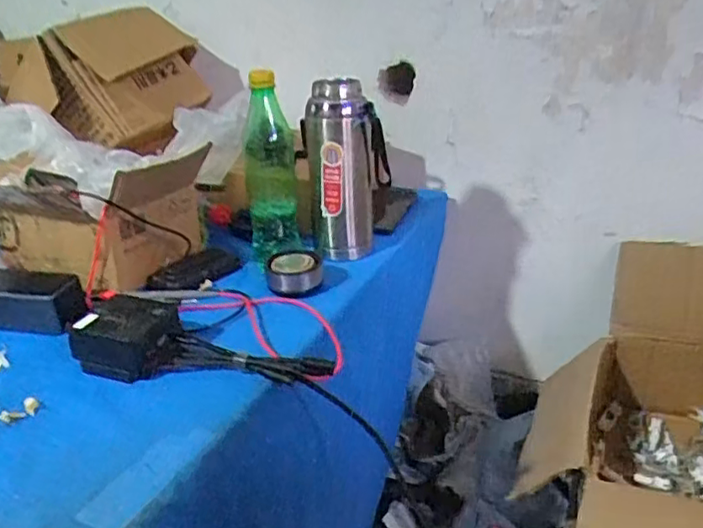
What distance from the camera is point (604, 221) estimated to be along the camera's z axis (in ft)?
3.155

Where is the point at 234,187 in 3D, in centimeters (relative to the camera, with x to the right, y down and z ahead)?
(-16.7, -11.0, 90.2)

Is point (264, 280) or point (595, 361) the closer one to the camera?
point (264, 280)

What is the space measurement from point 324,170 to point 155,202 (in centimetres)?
19.9

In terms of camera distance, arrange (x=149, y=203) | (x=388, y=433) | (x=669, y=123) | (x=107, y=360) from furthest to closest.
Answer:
1. (x=388, y=433)
2. (x=669, y=123)
3. (x=149, y=203)
4. (x=107, y=360)

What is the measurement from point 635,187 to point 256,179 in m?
0.539

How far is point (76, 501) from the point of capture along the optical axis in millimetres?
455

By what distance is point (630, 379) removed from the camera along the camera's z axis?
950 mm

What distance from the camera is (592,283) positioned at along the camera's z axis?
3.431ft

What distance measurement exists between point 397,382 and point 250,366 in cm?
45.8

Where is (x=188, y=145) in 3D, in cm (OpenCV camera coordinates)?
(-18.8, -13.7, 73.0)

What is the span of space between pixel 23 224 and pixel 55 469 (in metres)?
0.366

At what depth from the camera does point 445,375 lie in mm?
1032

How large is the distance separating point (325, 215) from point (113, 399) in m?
0.334

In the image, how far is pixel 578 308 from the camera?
42.54 inches

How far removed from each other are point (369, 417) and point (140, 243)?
1.574 ft

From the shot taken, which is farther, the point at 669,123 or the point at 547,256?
the point at 547,256

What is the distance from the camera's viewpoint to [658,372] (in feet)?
3.069

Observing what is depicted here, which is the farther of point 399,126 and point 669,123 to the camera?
point 399,126

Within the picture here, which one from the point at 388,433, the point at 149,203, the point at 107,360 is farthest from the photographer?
the point at 388,433

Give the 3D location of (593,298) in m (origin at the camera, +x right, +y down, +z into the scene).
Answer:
(0.406, 0.057, 1.063)

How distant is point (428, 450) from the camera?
104.5cm

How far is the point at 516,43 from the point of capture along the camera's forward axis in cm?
92.0
